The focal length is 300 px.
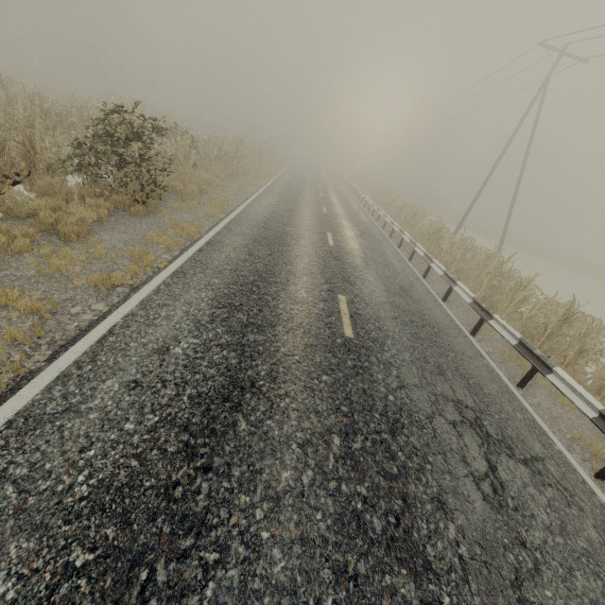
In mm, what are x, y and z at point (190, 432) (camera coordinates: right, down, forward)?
(-1130, 1312, 3053)

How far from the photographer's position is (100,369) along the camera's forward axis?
3.44 metres

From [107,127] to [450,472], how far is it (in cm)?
1001

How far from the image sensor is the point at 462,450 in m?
4.01

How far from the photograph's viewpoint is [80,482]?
2422mm

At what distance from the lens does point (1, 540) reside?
202 centimetres

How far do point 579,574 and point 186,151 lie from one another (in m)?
14.9

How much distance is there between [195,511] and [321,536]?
1.08m

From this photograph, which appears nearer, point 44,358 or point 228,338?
point 44,358

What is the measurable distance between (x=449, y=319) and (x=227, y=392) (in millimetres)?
6960

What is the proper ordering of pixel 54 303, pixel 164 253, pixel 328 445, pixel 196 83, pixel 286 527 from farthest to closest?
pixel 196 83, pixel 164 253, pixel 54 303, pixel 328 445, pixel 286 527

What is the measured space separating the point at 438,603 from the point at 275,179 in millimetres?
23254

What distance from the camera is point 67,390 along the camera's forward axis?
310cm

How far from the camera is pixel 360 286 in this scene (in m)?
8.09

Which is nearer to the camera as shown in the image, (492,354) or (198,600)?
(198,600)

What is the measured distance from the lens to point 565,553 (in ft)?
10.5

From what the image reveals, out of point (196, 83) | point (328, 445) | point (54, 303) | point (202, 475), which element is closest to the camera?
point (202, 475)

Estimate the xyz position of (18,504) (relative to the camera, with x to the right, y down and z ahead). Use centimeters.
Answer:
(-207, 147, 220)

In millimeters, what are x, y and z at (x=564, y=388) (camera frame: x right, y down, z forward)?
(4705, 1534, 5426)

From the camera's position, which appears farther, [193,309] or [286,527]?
[193,309]

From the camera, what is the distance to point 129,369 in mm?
3541
